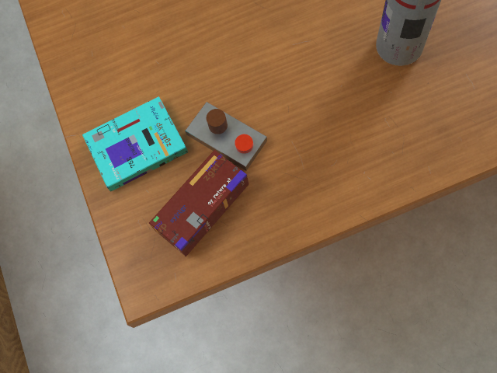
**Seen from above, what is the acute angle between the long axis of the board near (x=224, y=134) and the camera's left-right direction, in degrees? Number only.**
34

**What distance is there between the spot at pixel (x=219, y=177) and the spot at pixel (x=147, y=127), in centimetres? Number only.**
11

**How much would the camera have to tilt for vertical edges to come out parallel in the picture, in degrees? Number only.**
71

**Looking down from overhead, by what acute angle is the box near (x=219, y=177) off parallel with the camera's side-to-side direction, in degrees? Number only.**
50

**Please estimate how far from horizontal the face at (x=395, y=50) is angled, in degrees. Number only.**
90

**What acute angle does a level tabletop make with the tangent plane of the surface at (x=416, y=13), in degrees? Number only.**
90

